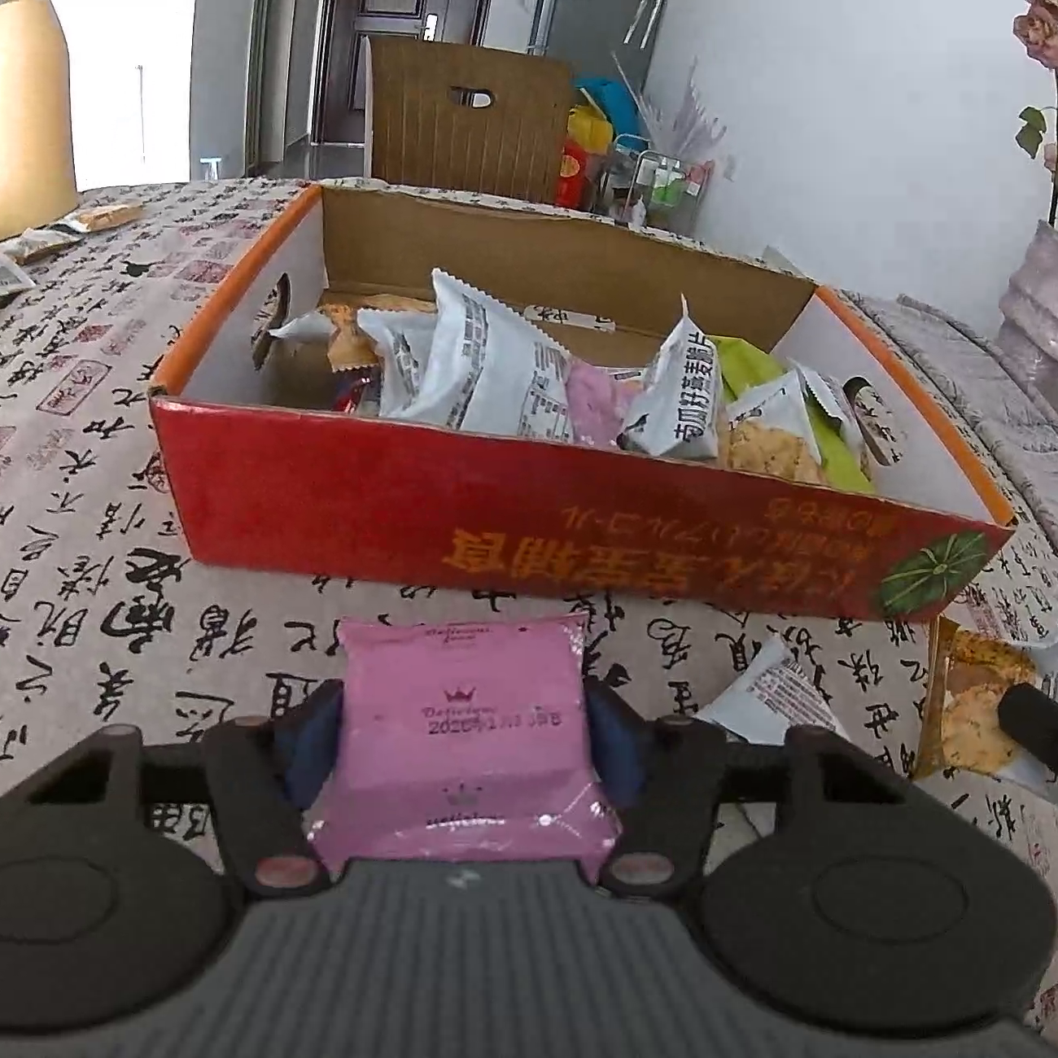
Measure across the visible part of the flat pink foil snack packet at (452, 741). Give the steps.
True size ≈ 5.3 cm
Endpoints: (339, 739), (590, 745)
Size in pixels = √((590 − 339)² + (745 − 739)²) = 251 px
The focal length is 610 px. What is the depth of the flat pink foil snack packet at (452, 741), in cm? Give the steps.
Distance from the camera = focal length × true size ÷ size in pixels = 610 × 5.3 ÷ 251 = 12.9 cm
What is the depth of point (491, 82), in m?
0.886
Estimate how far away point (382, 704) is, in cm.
12.6
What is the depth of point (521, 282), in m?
0.344
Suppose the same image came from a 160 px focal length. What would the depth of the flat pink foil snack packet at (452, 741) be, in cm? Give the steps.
Distance from the camera = focal length × true size ÷ size in pixels = 160 × 5.3 ÷ 251 = 3.4 cm
